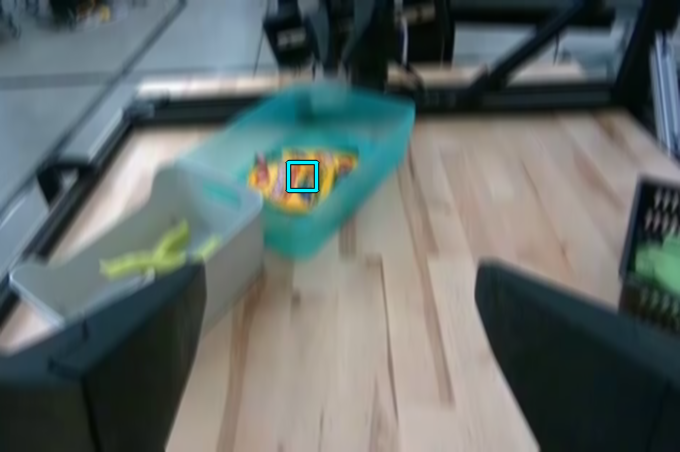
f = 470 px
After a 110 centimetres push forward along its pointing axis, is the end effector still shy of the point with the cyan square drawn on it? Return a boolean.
false
